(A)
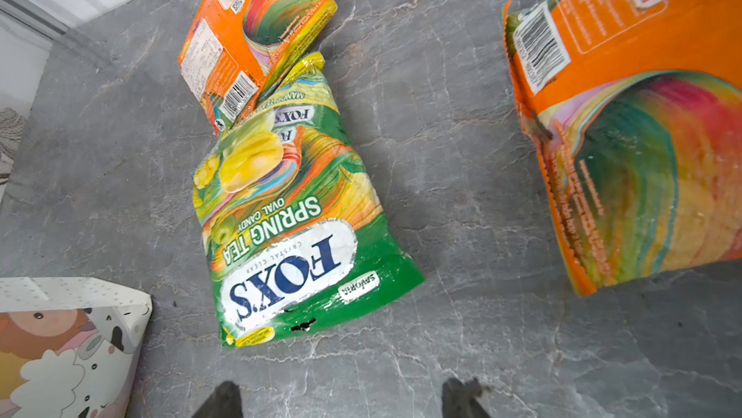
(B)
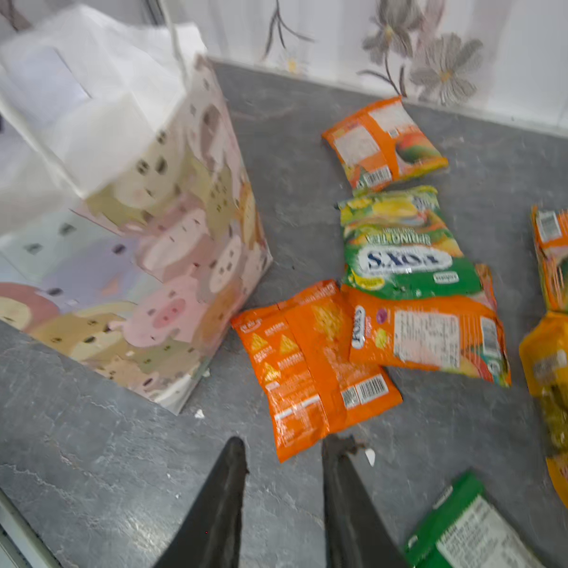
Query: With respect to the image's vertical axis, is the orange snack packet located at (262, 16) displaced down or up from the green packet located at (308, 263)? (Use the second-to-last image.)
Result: up
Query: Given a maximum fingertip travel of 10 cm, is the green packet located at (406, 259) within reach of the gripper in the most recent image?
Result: No.
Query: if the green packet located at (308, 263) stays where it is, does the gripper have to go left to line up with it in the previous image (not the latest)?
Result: Yes.
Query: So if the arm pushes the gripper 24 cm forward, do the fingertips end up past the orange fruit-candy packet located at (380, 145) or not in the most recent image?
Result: No.
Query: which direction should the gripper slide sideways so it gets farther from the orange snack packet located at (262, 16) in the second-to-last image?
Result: right
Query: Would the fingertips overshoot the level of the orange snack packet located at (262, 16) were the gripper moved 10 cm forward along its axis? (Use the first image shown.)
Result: No.
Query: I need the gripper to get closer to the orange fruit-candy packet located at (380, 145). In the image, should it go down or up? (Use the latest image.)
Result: up
